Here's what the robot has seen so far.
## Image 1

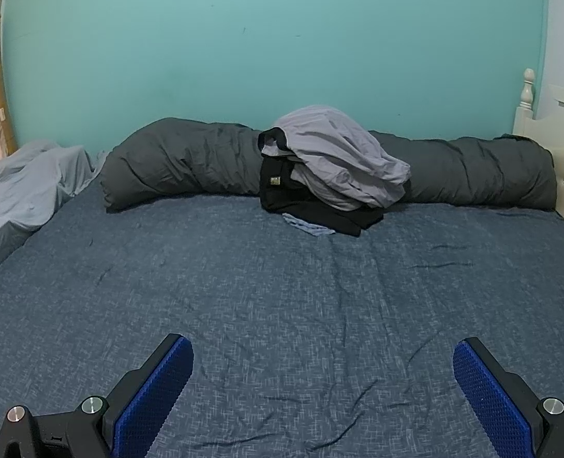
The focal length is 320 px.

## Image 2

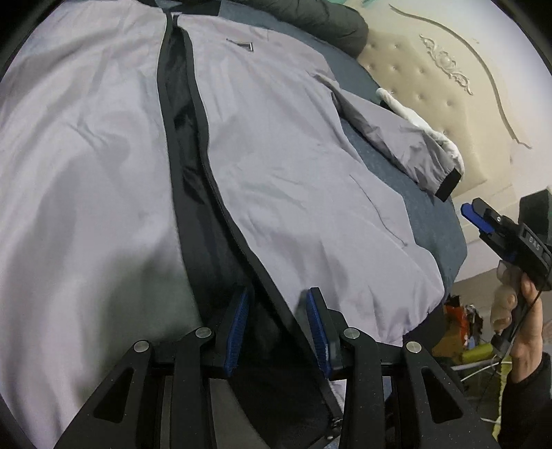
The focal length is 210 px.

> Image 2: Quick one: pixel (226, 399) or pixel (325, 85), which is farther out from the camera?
pixel (325, 85)
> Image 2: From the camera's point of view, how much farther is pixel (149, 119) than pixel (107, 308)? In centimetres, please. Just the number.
4.4
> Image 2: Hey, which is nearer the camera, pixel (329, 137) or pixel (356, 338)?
pixel (356, 338)
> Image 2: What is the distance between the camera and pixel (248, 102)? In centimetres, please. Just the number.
17.3
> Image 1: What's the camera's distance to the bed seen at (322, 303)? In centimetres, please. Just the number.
63.4
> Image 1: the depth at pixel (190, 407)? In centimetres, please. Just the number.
42.1
